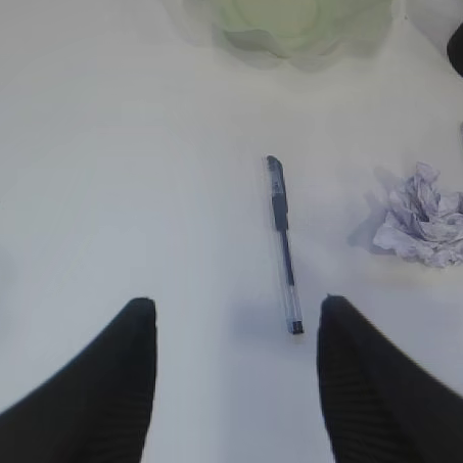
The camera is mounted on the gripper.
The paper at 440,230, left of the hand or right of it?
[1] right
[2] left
[1] right
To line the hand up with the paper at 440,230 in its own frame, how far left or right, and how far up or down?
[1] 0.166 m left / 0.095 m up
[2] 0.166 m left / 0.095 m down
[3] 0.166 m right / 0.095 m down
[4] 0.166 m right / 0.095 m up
[3] 0.166 m right / 0.095 m down
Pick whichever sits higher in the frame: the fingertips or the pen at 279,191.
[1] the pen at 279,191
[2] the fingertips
[1] the pen at 279,191
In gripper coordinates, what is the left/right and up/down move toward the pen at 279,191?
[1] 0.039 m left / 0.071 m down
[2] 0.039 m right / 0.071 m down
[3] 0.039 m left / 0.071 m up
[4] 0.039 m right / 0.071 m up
[2] 0.039 m right / 0.071 m down
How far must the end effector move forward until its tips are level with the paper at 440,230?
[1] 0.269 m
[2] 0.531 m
[1] 0.269 m
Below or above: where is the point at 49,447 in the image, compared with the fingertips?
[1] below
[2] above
[1] below
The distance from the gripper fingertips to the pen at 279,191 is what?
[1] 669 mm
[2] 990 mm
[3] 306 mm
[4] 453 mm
[3] 306 mm
